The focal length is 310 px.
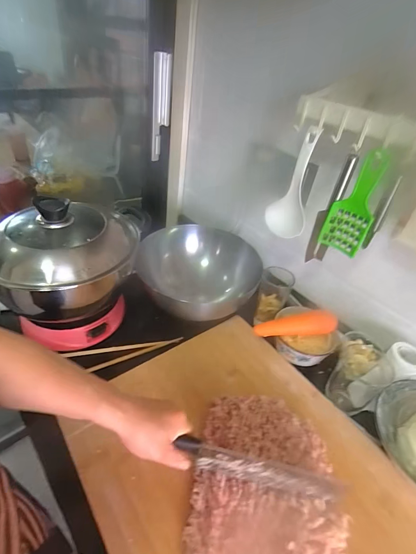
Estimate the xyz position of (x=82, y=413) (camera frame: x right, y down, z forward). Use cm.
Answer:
(-13.7, 14.8, 33.7)

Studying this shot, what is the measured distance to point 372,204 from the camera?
1.575 feet

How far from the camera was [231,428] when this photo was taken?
47.9cm

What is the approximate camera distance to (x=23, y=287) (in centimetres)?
44.0

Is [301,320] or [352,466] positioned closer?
[352,466]

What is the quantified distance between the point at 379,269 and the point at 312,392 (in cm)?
25.8

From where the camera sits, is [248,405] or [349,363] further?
[349,363]

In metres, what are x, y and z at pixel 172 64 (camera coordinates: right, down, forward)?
(-0.086, -0.517, 0.740)

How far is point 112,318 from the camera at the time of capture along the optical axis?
61.2cm

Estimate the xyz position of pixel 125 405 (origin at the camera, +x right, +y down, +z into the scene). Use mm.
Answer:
(-93, 144, 351)

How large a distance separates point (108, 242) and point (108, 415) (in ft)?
0.97

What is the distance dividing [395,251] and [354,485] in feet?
1.23

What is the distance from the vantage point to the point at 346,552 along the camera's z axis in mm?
396

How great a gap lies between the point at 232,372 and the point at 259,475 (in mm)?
197

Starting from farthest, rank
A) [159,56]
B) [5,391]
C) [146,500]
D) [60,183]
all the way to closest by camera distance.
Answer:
[60,183] > [159,56] > [146,500] > [5,391]

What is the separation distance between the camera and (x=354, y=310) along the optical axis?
665 millimetres

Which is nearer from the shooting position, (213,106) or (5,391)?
(5,391)

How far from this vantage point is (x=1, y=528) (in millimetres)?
230

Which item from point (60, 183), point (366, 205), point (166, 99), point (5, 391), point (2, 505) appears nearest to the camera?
point (2, 505)

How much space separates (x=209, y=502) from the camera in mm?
418

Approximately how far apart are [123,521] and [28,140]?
4.675 ft

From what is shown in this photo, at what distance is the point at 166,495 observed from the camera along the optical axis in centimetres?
42.2

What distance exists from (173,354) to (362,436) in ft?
1.14
